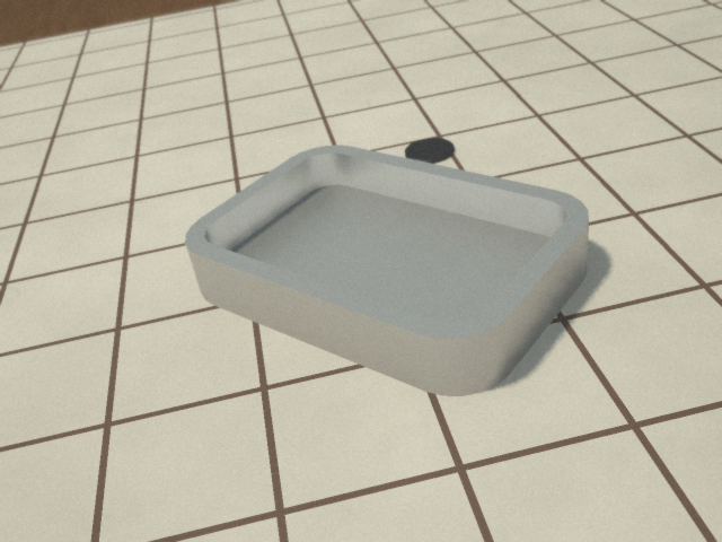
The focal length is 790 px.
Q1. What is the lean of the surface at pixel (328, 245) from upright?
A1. approximately 90 degrees

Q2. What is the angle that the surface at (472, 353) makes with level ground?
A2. approximately 90 degrees

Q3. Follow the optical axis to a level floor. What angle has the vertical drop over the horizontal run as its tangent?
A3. approximately 35 degrees

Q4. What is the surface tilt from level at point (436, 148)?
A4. approximately 0 degrees

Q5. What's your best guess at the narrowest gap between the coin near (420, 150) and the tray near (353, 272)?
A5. approximately 0.031 meters

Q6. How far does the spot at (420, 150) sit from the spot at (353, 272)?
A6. approximately 0.102 meters

